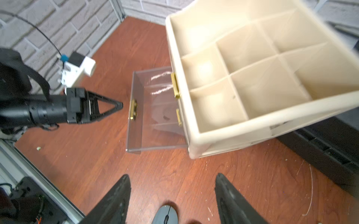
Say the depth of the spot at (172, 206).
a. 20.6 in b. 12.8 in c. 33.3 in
b.
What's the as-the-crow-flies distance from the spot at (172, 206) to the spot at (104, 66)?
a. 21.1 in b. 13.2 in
a.
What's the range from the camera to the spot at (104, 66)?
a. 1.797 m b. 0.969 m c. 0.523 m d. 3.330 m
c.
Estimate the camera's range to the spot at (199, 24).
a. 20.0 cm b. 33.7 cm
a.
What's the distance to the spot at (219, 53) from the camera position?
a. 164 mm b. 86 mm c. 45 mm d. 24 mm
a.
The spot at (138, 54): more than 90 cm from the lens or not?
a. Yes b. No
b.
